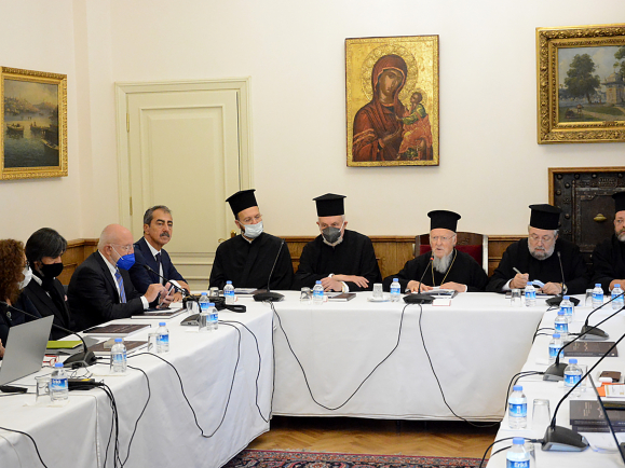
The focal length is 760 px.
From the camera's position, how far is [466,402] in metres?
4.29

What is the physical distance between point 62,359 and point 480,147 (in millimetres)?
4071

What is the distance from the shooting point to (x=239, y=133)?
6.55 meters

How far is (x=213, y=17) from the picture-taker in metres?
6.52

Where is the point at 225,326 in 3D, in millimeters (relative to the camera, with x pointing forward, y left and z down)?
(3920, 452, 477)

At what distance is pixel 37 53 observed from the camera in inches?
235

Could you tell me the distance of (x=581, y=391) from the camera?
249cm

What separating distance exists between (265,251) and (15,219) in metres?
1.88

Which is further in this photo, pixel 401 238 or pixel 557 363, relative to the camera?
pixel 401 238

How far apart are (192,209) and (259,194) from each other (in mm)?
635

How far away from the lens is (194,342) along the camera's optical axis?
3.51 metres

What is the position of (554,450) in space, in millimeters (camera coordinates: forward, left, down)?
(1991, -637, 570)

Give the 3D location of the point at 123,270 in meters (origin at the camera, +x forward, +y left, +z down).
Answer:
(4.71, 1.17, 0.22)

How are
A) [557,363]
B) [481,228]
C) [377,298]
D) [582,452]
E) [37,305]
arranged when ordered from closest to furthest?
1. [582,452]
2. [557,363]
3. [37,305]
4. [377,298]
5. [481,228]

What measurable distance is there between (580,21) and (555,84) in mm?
523

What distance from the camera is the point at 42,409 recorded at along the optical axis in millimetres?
2424

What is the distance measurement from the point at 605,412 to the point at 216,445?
2.11m

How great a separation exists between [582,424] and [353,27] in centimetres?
474

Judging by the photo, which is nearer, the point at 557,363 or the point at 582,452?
the point at 582,452

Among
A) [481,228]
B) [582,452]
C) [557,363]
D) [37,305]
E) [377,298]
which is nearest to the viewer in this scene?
[582,452]

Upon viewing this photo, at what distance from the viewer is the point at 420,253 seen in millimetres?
5899

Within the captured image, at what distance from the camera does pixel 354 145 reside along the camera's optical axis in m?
6.33

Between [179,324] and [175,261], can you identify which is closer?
[179,324]
